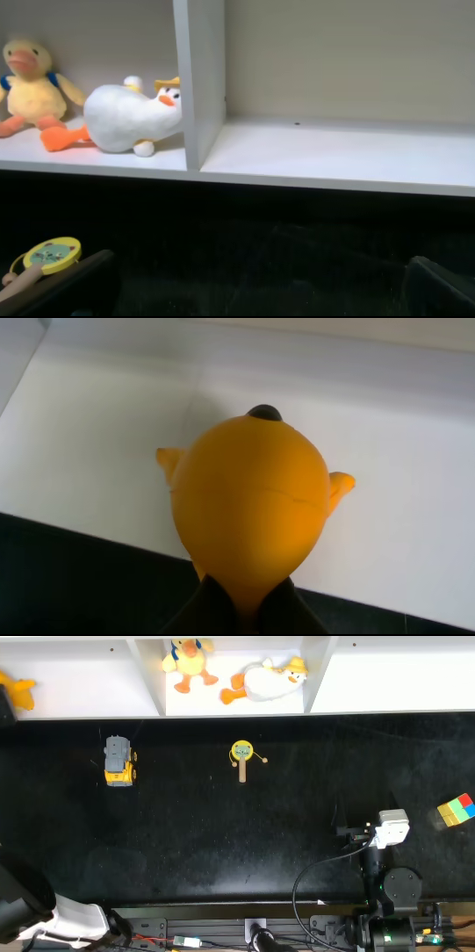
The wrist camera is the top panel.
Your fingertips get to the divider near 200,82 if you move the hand 67 mm left, 7 mm up and 229 mm forward.
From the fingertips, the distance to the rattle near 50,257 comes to 296 mm.
